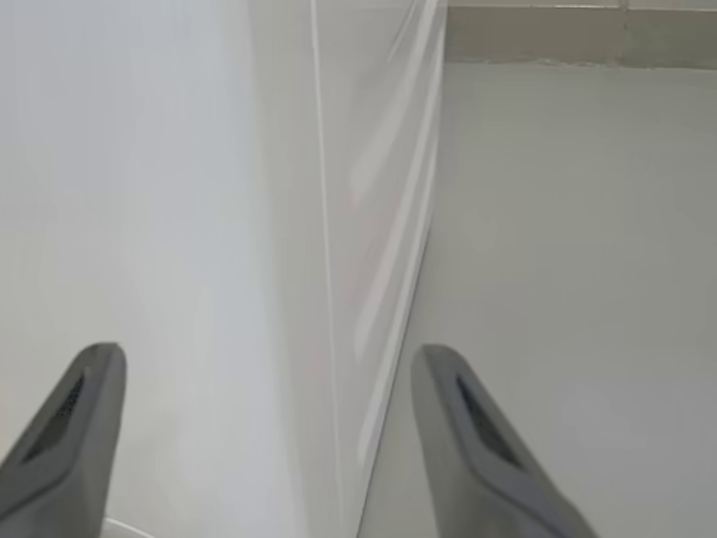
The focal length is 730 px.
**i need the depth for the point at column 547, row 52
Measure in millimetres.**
about 987 mm

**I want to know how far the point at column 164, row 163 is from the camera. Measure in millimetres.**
about 189 mm

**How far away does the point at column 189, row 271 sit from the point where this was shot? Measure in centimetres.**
about 21.4 cm

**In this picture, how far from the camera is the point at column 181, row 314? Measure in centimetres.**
about 22.7 cm

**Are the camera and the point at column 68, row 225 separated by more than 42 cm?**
no

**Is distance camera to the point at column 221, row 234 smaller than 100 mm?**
no

